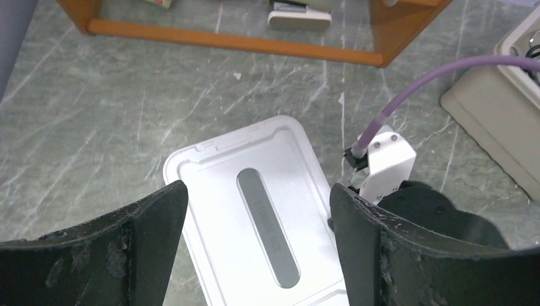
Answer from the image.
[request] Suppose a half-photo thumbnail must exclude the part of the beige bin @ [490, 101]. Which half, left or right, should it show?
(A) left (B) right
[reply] (A)
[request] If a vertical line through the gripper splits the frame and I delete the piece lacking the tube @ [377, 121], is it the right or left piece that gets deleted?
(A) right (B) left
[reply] (B)
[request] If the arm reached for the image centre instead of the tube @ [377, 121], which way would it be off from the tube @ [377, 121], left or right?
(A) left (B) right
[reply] (A)
